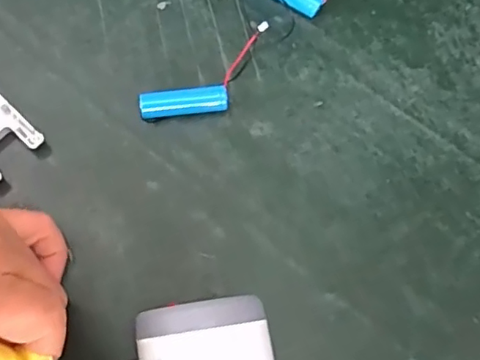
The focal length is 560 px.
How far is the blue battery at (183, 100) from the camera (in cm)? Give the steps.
Endpoints: (139, 107), (229, 97)
Physical span ≈ 5.2 cm
Apparent span = sqrt((229 - 139)^2 + (107 - 97)^2) = 91 px
Depth = focal length * physical span / apparent span = 560 * 5.2 / 91 = 32.0 cm
